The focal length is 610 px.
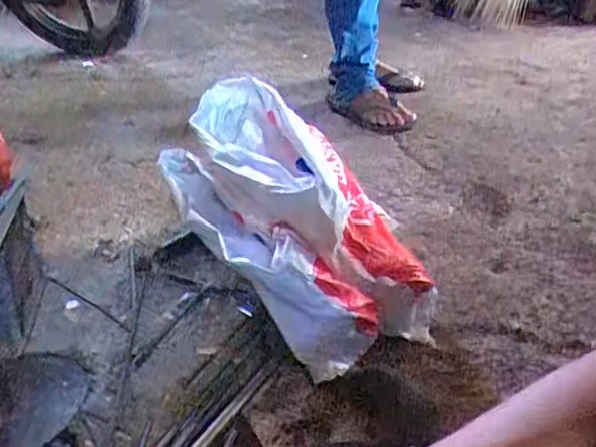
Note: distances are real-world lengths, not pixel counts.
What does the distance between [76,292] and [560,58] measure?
1480 mm

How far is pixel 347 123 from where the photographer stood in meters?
1.52

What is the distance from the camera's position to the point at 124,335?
0.82m

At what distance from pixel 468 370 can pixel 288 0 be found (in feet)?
6.58

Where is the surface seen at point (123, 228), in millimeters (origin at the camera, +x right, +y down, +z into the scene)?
(-310, 8, 1087)

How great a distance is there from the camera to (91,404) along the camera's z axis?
0.71 m

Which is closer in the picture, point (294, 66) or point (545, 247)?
point (545, 247)

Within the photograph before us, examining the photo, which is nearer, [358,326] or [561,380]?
[561,380]

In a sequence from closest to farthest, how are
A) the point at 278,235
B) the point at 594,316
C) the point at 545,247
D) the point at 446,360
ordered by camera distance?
the point at 278,235, the point at 446,360, the point at 594,316, the point at 545,247

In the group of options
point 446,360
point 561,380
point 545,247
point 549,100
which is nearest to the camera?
point 561,380

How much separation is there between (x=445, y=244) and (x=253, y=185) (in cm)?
42.5

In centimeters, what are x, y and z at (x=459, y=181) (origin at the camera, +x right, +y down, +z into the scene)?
(31.2, -8.1, 118.4)

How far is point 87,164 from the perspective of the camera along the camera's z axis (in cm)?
131.2

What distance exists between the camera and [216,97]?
1.02 meters

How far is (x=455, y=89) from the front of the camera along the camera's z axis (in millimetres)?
1654

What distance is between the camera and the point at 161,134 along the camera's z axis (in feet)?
5.18

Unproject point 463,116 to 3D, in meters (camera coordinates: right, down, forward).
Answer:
(0.411, -0.265, 1.522)

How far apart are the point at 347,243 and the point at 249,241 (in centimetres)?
11.8

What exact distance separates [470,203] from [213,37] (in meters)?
1.06

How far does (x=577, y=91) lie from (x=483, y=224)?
69.2 cm

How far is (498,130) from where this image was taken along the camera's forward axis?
1412 millimetres

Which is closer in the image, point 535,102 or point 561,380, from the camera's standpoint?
point 561,380

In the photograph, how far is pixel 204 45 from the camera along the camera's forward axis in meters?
1.91
